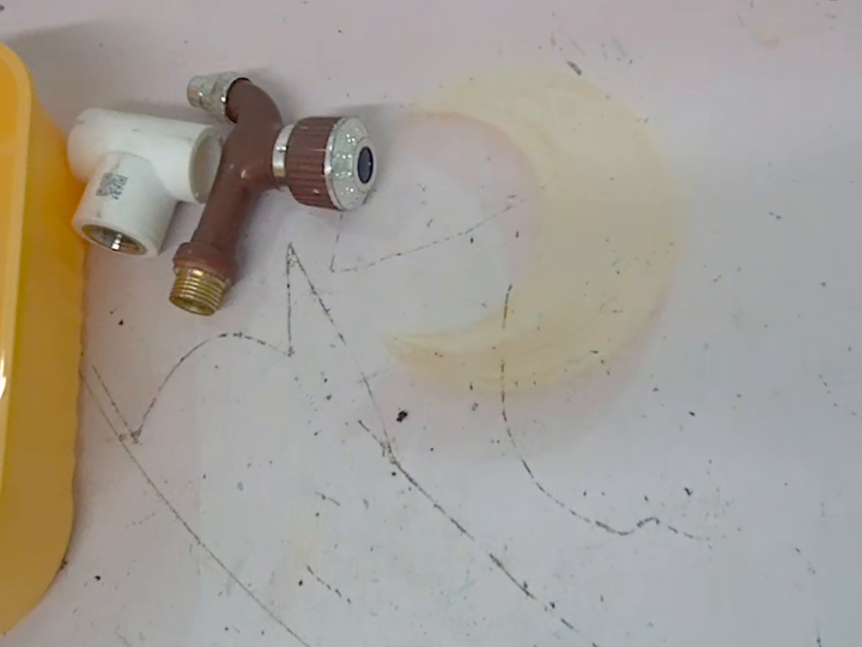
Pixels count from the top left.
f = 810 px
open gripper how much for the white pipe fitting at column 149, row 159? 6.0 centimetres.
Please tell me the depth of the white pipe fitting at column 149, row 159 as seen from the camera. 35.6 centimetres.
